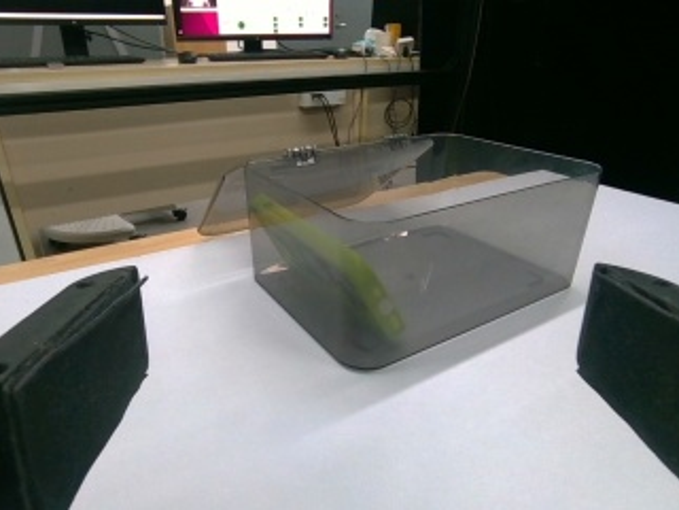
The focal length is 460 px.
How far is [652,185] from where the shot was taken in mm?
1306

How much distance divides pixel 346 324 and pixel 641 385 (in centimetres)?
19.2

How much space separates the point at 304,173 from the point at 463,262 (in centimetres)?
16.7

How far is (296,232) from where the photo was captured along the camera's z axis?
0.29 metres

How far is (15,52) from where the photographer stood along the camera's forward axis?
172.8 centimetres

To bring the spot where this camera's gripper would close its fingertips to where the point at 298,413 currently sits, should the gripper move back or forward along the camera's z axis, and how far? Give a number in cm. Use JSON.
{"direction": "forward", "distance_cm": 13.6}

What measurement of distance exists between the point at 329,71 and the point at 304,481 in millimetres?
1554

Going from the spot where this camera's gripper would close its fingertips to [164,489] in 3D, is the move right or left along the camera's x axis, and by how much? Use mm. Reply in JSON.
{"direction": "left", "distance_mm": 83}

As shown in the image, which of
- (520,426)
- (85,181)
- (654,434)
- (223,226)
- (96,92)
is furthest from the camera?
(85,181)

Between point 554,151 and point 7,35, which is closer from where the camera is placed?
point 554,151

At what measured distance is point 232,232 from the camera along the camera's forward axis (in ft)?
1.57

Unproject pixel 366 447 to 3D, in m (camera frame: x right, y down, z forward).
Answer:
(0.013, 0.096, 0.230)

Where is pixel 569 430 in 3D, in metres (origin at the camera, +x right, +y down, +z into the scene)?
(0.119, 0.091, 0.245)

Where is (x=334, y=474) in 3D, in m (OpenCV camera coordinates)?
(-0.003, 0.103, 0.215)

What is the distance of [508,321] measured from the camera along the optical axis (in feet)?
1.10

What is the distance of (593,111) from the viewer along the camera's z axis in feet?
4.59

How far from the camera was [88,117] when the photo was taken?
4.095 feet

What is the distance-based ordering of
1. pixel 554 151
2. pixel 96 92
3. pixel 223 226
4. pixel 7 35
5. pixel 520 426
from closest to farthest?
pixel 520 426 → pixel 223 226 → pixel 96 92 → pixel 554 151 → pixel 7 35

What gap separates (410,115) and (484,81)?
0.39 metres

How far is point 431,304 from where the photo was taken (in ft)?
0.94

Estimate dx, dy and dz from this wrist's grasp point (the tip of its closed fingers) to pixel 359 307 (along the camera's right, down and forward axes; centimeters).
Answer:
(0.7, 2.3, 14.6)

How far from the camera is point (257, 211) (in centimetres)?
34.1

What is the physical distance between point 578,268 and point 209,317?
0.32 metres

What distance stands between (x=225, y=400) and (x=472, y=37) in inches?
57.44

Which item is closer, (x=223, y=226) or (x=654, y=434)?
(x=654, y=434)

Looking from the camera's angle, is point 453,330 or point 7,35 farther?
point 7,35

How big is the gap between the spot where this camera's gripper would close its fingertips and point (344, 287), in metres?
0.14
